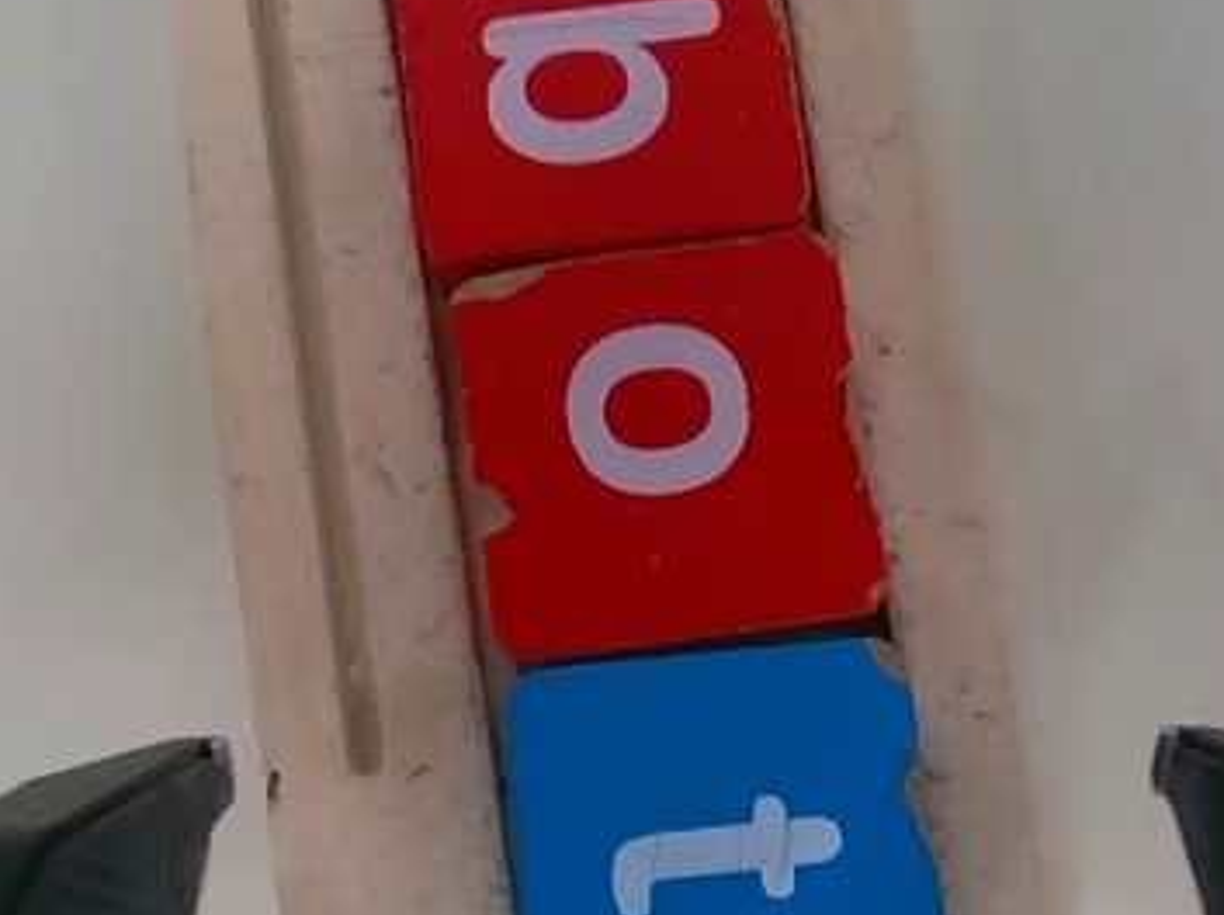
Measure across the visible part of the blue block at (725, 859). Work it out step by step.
Real span ≈ 3.1 cm
Edges: (519, 883), (922, 837)
Apparent span = √((922 - 519)² + (883 - 837)²) = 406 px
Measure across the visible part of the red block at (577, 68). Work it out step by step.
Real span ≈ 3.1 cm
Edges: (407, 93), (784, 38)
Apparent span = √((784 - 407)² + (93 - 38)²) = 381 px
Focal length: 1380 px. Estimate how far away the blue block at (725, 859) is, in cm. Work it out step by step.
Depth = focal length · real span / apparent span = 1380 · 3.1 / 406 = 10.5 cm
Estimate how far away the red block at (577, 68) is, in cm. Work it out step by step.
Depth = focal length · real span / apparent span = 1380 · 3.1 / 381 = 11.2 cm
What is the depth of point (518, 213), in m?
0.111
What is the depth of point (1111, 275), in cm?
12.2
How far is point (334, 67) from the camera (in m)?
0.117
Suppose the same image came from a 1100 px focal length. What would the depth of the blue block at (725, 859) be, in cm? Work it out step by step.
Depth = focal length · real span / apparent span = 1100 · 3.1 / 406 = 8.4 cm
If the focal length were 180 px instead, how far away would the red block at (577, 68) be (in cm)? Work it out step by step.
Depth = focal length · real span / apparent span = 180 · 3.1 / 381 = 1.5 cm
